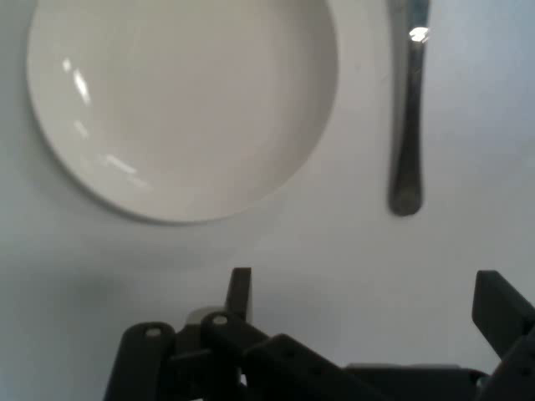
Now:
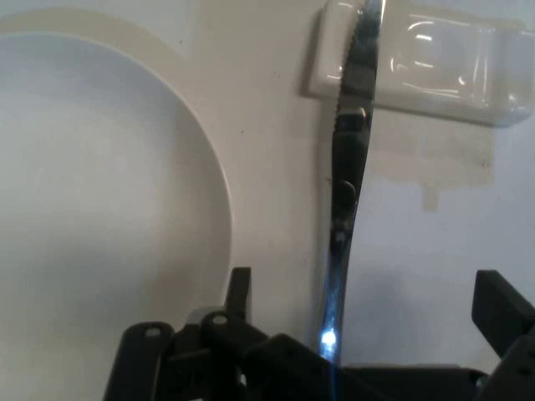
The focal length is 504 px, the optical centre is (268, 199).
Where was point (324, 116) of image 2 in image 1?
out of view
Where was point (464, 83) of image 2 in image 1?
out of view
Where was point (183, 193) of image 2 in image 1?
[282, 26]
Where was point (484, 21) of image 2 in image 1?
out of view
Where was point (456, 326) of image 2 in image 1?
[497, 109]
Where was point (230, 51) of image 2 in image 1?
out of view
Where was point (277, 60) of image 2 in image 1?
out of view
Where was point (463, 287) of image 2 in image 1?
[500, 79]
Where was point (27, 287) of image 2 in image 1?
[169, 115]
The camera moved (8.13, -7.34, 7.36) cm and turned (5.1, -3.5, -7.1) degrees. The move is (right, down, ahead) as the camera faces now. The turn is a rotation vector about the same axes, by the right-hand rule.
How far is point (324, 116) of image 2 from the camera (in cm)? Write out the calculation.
Match in image 1: out of view, so can't triangulate
Depth ~ 25.7 cm
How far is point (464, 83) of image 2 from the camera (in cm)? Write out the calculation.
Match in image 1: out of view, so can't triangulate
Depth ~ 24.2 cm
